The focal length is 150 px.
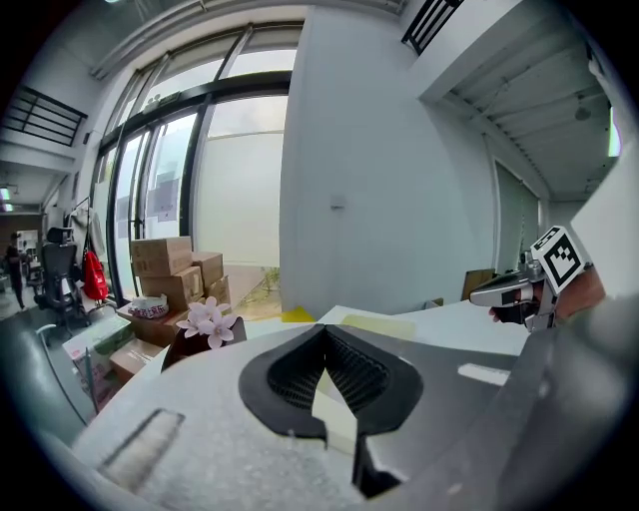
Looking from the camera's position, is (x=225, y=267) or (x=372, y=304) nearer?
(x=372, y=304)

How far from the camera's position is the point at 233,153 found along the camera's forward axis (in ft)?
3.615

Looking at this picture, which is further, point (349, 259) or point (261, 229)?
point (261, 229)

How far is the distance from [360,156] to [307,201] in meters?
0.492

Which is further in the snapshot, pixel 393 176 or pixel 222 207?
pixel 222 207

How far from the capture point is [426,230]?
102.5cm

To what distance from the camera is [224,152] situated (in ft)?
3.583

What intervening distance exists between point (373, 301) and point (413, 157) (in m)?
1.154

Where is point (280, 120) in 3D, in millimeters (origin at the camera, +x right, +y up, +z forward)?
(-384, 1228, 1100)

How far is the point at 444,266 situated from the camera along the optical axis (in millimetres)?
1087

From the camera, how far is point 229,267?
122.8cm

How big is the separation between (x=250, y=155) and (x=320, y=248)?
3.445ft

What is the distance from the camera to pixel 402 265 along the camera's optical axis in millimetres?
1035

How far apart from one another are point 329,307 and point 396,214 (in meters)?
0.810

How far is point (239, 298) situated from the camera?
1268mm

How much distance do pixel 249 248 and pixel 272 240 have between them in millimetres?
217

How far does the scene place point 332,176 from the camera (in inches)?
35.88

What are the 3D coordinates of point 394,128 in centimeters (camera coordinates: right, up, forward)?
(56.5, 96.9, 90.2)

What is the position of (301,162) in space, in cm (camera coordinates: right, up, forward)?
(-13.3, 58.5, 87.9)

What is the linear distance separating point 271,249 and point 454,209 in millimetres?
1629

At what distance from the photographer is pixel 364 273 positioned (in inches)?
39.76
